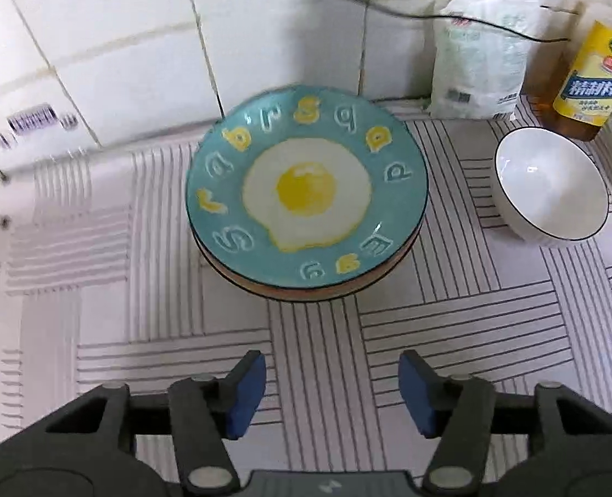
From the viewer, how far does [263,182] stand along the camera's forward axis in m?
0.370

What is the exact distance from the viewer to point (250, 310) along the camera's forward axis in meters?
0.348

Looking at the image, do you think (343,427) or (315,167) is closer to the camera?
(343,427)

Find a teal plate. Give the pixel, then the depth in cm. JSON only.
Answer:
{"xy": [307, 188], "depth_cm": 36.4}

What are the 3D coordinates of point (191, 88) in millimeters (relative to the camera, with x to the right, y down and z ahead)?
(-119, -166, 393)

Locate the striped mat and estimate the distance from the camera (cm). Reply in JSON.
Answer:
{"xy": [323, 331], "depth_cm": 33.7}

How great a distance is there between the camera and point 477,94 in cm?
36.5

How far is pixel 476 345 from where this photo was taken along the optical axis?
0.324m

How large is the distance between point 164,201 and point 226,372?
7.10 inches

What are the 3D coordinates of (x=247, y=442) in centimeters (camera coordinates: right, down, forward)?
(-4.9, 15.5, 30.2)

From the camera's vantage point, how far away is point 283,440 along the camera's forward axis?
0.302 metres

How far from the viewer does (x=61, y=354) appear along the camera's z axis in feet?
1.104

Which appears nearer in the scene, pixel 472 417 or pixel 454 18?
pixel 472 417

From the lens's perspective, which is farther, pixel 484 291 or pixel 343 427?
pixel 484 291

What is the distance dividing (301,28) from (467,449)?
37.5cm

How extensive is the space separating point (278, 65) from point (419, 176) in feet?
0.598

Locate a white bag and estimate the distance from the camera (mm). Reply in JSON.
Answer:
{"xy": [482, 62], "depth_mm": 340}

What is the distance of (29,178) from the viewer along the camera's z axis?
0.411 m

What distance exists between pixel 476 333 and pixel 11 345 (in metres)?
0.456

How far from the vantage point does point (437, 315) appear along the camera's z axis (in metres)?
0.337
